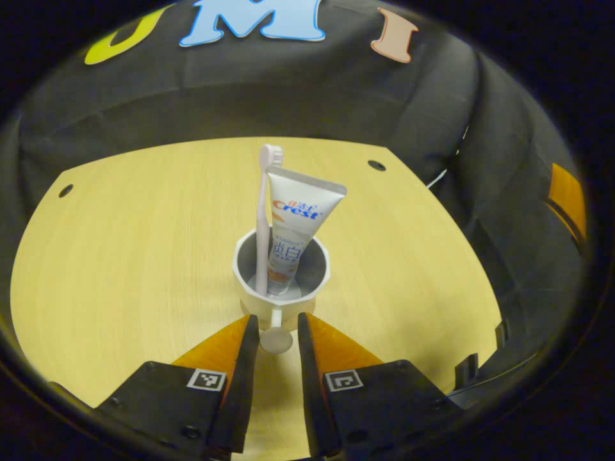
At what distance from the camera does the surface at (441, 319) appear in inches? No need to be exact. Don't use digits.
Eleven inches

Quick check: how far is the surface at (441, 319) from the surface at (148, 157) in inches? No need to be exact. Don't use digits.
Thirty-three inches

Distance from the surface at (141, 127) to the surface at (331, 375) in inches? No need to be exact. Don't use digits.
Thirty inches

